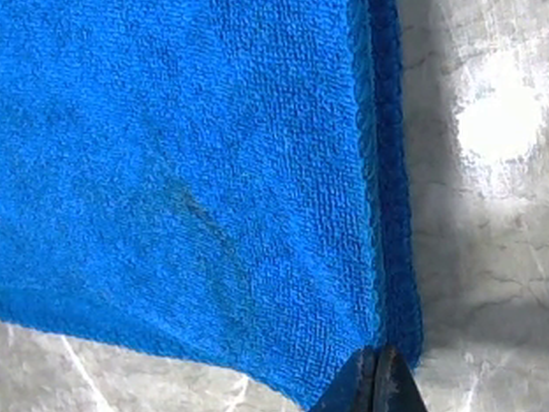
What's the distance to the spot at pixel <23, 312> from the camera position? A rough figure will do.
About 241 mm.
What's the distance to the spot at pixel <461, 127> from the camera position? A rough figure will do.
About 134 mm.
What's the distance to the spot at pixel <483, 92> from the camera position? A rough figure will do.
About 129 mm.
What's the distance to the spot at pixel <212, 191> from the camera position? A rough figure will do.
About 171 mm.
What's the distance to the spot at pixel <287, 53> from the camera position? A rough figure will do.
About 144 mm.
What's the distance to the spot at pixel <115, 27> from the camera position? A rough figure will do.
About 167 mm.
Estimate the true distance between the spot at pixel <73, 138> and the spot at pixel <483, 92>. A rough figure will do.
That's roughly 110 mm.
